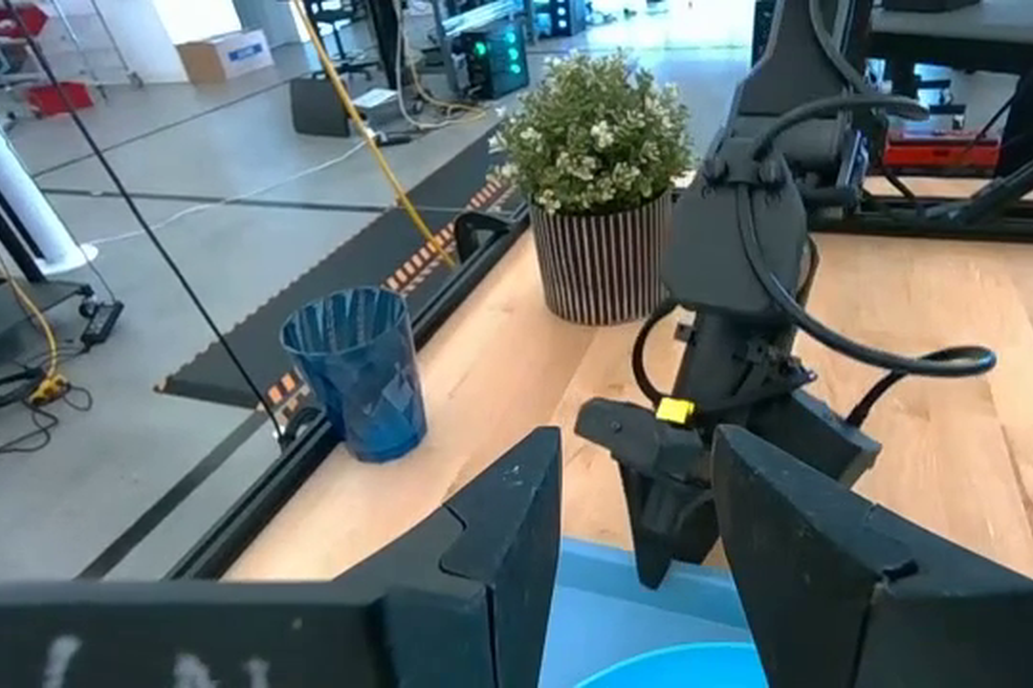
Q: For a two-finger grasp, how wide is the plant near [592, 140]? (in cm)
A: Approximately 14.9 cm
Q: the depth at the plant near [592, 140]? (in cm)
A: Approximately 50.8 cm
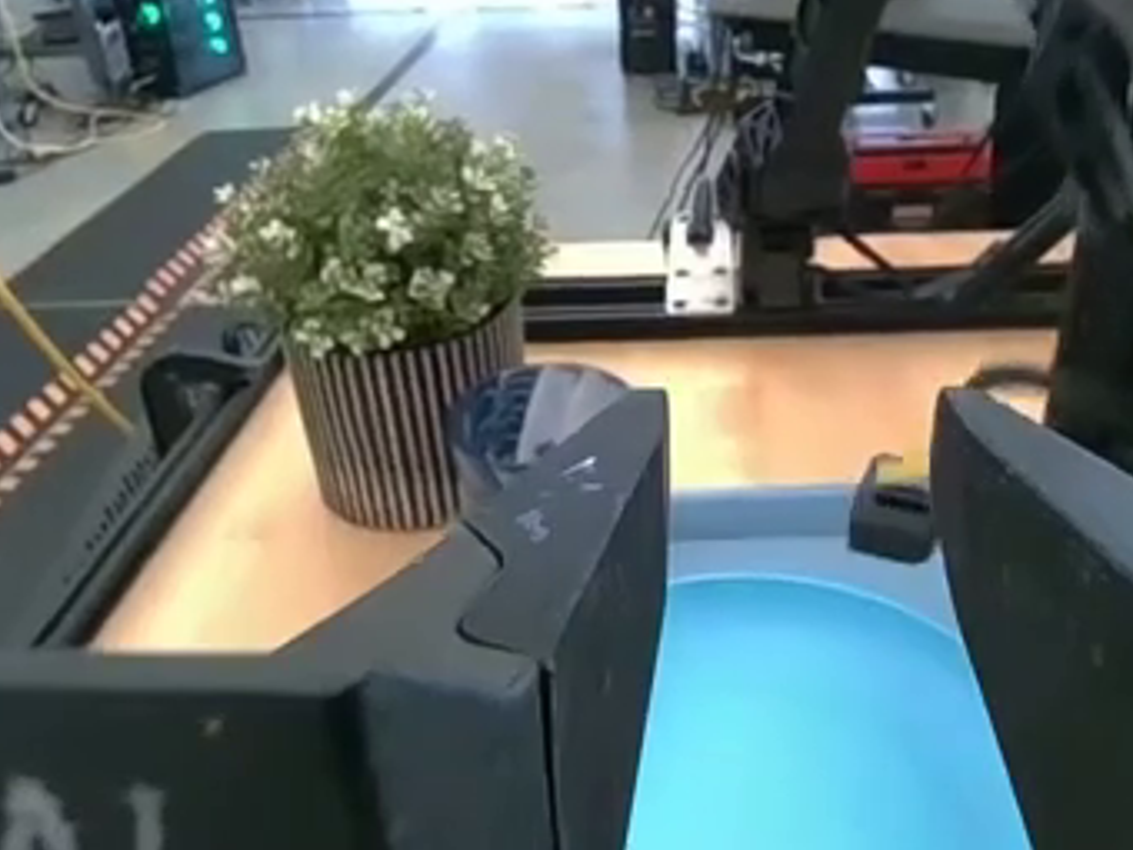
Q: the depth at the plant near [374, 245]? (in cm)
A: Approximately 53.3 cm
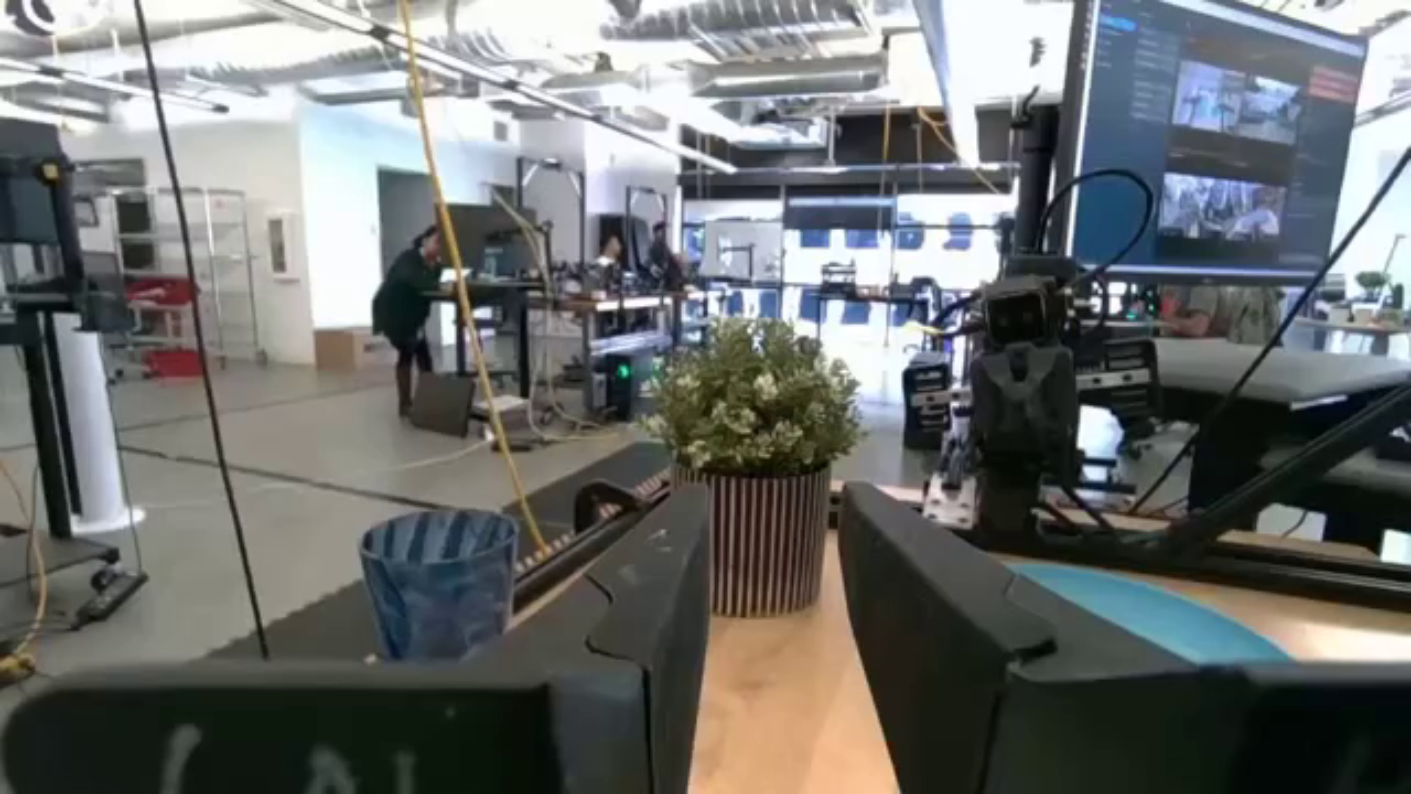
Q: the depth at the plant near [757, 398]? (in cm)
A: Approximately 54.1 cm
